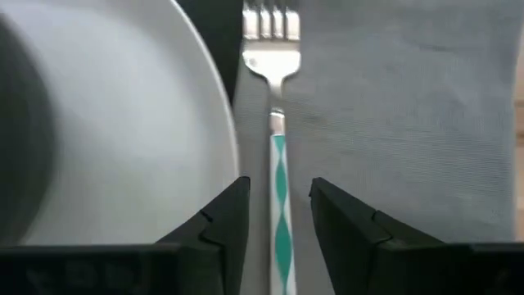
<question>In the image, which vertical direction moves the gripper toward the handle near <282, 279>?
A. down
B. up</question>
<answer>A</answer>
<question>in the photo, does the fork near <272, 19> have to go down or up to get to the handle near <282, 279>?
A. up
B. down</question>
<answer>B</answer>
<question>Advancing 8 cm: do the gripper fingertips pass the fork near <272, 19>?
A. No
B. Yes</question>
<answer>B</answer>
